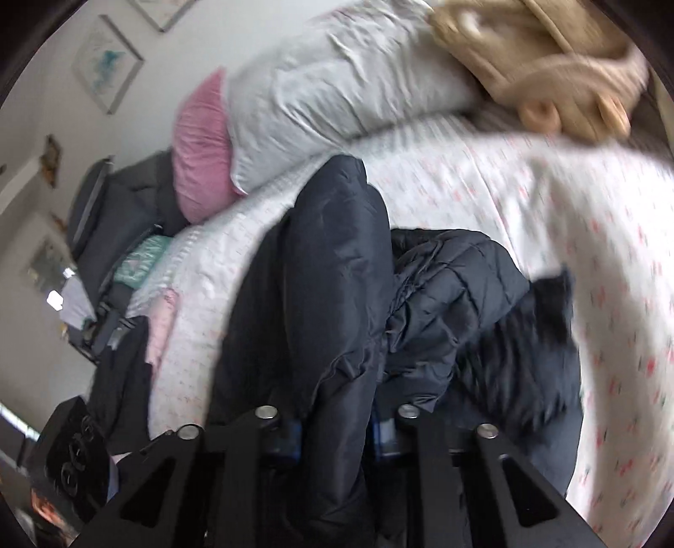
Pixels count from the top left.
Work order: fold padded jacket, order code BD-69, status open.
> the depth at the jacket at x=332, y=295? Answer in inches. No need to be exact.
4
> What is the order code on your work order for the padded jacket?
The order code is BD-69.
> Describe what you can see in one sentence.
My gripper is over a dark padded jacket bunched up on a bed with a white patterned cover, with pink and grey pillows behind it and framed pictures on the wall.
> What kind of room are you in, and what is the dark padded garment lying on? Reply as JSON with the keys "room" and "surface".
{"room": "bedroom", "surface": "bed"}
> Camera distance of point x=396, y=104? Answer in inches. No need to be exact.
20
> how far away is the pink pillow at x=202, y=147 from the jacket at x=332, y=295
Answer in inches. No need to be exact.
41
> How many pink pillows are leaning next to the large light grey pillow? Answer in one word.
One
